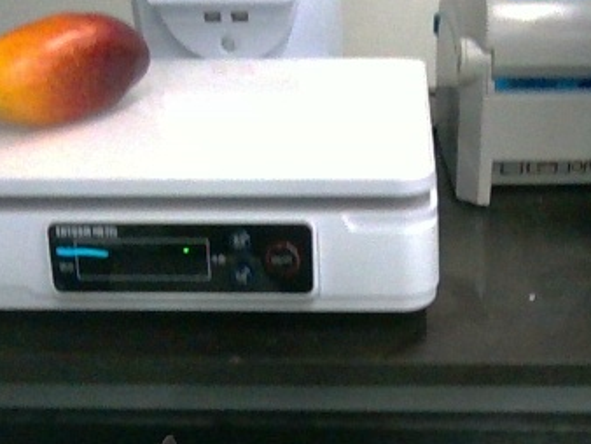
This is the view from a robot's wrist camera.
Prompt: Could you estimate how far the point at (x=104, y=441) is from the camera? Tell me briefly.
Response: Roughly 38.6 cm.

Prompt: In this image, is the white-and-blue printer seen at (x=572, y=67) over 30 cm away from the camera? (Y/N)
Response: Y

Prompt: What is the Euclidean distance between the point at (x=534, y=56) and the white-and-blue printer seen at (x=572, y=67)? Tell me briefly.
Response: Roughly 2.8 cm in a straight line.

